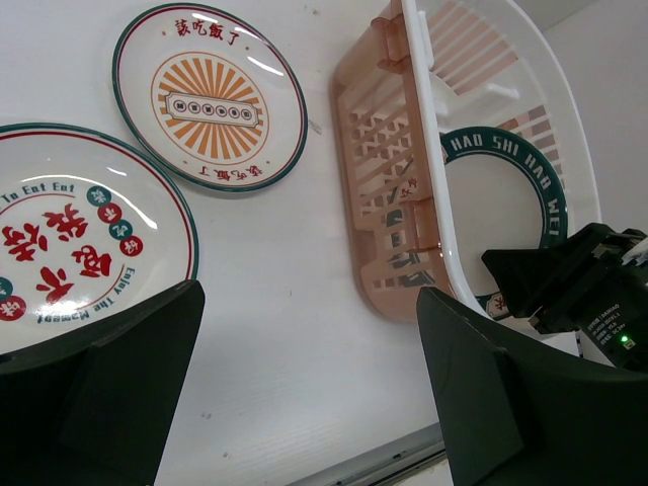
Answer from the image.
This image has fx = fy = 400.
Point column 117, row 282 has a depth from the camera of 32.8 centimeters.
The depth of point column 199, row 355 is 35.6 centimeters.
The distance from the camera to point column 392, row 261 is 40.6 centimeters.
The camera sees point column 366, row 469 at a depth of 43.3 centimeters.
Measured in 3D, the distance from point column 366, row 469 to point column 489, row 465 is 40.0 centimeters.
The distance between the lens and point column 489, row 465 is 8.5 centimeters.
